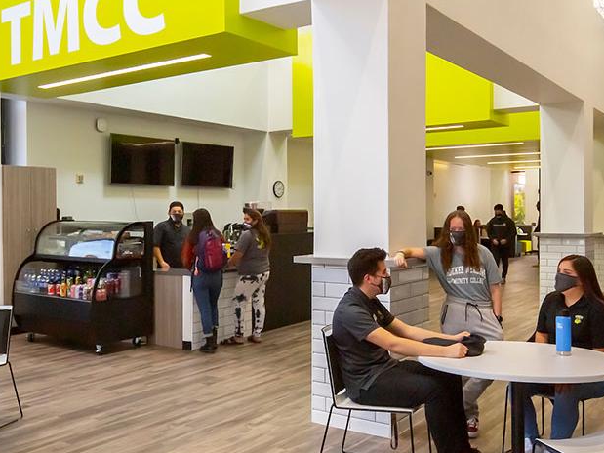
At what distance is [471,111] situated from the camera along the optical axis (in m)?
9.90

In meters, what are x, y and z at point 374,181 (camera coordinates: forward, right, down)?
(4.29, 0.47, -0.30)

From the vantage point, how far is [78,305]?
691cm

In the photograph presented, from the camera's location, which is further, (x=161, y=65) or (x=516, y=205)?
(x=516, y=205)

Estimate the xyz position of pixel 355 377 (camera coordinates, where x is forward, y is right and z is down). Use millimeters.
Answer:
(3452, 282, 784)

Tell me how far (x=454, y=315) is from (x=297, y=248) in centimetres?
439

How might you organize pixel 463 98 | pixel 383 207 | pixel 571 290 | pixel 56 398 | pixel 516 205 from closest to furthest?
pixel 571 290 → pixel 383 207 → pixel 56 398 → pixel 463 98 → pixel 516 205

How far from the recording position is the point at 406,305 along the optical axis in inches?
176

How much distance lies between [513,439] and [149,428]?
8.05 ft

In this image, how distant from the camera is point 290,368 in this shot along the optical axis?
6150 millimetres

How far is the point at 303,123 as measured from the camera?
11.4 metres

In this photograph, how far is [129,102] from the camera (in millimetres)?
9756

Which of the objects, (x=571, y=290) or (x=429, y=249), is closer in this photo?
(x=571, y=290)

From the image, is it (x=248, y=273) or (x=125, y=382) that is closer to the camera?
(x=125, y=382)

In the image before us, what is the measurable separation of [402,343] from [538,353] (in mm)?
679

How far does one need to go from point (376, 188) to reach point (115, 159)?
6928 millimetres

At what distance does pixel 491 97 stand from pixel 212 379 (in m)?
6.31

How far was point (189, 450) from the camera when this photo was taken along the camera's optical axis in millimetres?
4077

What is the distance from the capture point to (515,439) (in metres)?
3.21

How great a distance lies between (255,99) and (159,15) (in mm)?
6921

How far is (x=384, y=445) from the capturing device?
4118mm

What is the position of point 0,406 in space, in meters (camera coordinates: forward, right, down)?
(5.04, -2.25, 1.34)

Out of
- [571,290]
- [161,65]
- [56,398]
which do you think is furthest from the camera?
[161,65]
